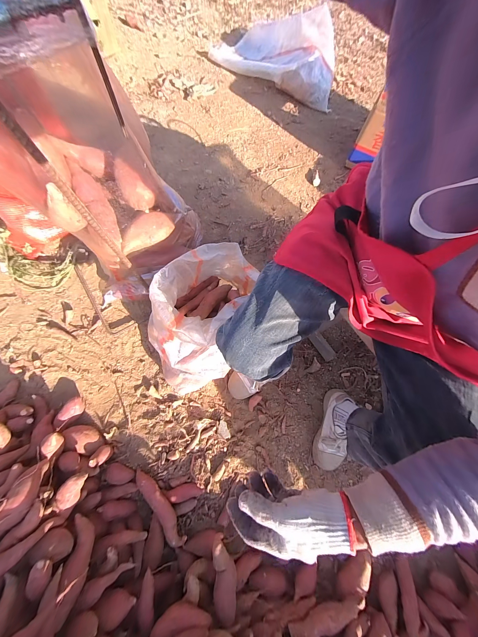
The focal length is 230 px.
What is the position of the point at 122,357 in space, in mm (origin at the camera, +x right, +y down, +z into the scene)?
(-394, 131, 764)

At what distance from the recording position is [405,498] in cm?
25.9

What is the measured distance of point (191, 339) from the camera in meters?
0.48

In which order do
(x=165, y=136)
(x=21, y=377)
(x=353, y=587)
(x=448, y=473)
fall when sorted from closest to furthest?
(x=448, y=473), (x=353, y=587), (x=21, y=377), (x=165, y=136)

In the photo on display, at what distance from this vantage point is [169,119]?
102.7 cm

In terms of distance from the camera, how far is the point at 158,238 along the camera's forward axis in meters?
0.52

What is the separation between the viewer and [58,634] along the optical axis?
1.437 ft

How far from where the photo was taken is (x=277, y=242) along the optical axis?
34.20 inches

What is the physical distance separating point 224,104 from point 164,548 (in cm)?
170.3

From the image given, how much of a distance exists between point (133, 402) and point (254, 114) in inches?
52.07

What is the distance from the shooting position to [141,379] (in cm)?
75.1

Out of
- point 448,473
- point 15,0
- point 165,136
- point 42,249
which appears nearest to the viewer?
point 15,0

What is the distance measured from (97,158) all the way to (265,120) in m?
0.85

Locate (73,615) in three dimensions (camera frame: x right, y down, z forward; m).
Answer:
(-0.339, 0.609, 0.464)

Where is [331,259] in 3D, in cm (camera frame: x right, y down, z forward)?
(15.4, -9.8, 37.7)

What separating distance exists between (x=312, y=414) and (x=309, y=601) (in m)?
0.43

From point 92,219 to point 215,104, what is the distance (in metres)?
1.09

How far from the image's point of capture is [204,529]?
639 mm

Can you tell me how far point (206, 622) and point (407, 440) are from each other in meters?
0.60

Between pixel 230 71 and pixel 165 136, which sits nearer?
pixel 165 136

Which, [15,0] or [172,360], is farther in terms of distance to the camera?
[172,360]

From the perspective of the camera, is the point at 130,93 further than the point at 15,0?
Yes

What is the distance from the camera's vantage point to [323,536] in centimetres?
24.9
